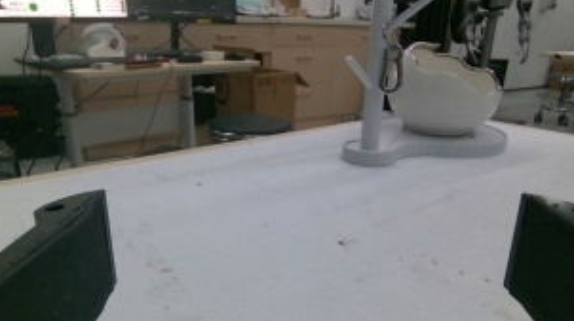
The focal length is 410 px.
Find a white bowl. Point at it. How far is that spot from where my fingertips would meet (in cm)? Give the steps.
Where the fingertips would meet: pixel (303, 213), depth ≈ 11.4 cm
White bowl: pixel (445, 99), depth ≈ 47.1 cm
Ahead = object depth − fingertip depth = 47.1 − 11.4 = 35.7 cm
Right of the fingertips ≈ 19.4 cm
Down from the fingertips ≈ -10.7 cm
Total distance = √(ahead² + right² + down²) = √(35.7² + 19.4² + (-10.7)²) = 42.0 cm
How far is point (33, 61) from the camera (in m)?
1.49
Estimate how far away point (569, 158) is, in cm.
47.8
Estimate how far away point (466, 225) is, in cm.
31.0
